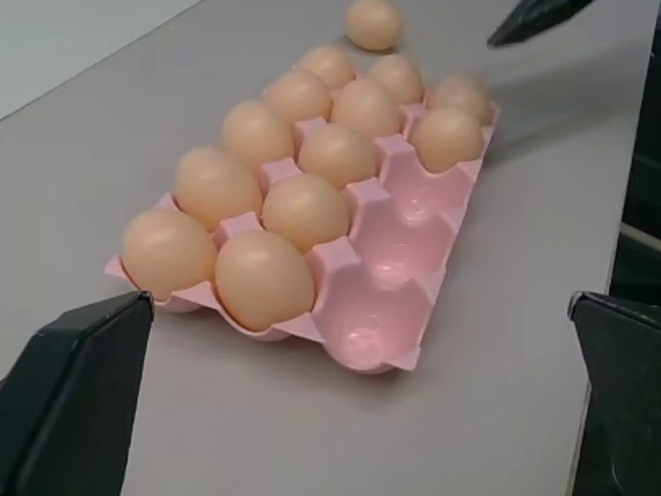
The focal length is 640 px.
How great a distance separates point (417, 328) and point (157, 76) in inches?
11.43

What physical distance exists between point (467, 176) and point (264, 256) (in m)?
0.123

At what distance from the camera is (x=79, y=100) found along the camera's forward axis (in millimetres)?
415

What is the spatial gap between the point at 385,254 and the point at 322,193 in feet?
0.152

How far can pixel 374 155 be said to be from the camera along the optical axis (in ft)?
1.055

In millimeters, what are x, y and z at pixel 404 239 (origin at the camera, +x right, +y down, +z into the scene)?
(35, -4, 306)

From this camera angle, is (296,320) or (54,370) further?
(296,320)

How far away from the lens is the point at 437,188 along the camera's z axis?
0.336m

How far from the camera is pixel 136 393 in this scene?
9.4 cm

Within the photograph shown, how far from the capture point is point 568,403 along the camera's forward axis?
0.838 ft

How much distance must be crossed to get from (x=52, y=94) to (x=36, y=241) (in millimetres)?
154

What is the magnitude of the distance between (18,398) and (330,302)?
0.200m

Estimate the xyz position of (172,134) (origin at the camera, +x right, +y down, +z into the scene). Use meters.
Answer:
(-0.097, -0.069, 0.393)

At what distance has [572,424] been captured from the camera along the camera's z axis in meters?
0.248

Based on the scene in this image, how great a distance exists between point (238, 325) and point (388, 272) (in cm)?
8.2

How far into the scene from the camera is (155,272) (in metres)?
0.253

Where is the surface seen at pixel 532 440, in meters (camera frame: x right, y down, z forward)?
(0.076, 0.073, 0.241)

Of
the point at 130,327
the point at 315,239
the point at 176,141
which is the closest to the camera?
the point at 130,327

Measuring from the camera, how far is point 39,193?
339 mm

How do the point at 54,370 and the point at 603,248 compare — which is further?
the point at 603,248

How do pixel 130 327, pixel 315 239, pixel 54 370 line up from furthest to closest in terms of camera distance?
pixel 315 239, pixel 130 327, pixel 54 370

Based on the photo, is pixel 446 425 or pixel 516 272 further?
pixel 516 272

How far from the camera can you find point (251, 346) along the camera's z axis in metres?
0.270
